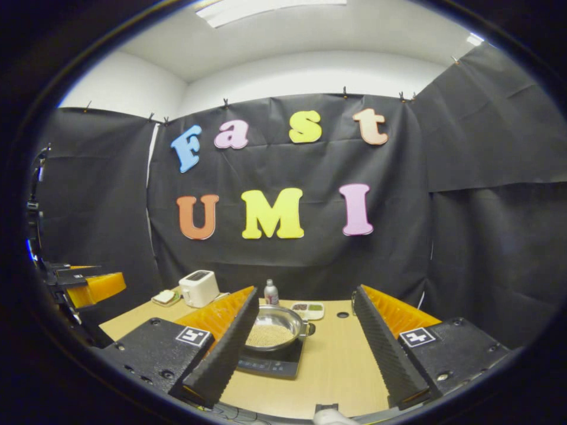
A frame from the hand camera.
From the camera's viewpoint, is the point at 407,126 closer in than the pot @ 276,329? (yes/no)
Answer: no
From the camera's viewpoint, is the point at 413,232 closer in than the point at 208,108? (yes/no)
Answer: yes
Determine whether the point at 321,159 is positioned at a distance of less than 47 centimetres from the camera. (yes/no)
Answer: no
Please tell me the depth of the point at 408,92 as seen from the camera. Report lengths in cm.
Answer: 94.0 centimetres
